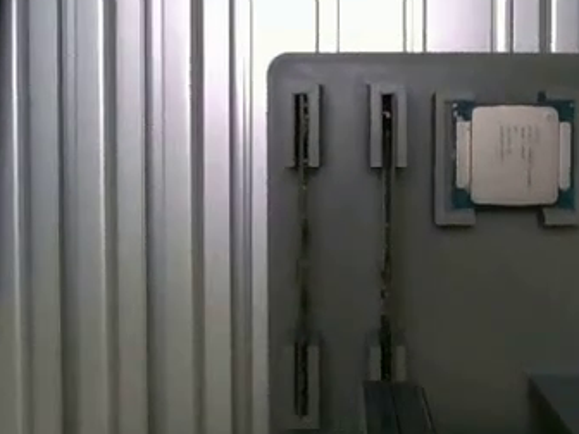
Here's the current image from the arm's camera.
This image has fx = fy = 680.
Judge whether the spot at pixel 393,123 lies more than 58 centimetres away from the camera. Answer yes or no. No
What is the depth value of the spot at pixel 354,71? ~29.5 centimetres
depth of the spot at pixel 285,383 ~29.3 centimetres
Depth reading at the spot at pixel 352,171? ~30.0 centimetres
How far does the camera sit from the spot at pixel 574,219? ~28.5 centimetres
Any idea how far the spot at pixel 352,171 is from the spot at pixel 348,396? ~10.1 centimetres
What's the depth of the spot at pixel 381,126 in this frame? ~27.4 centimetres
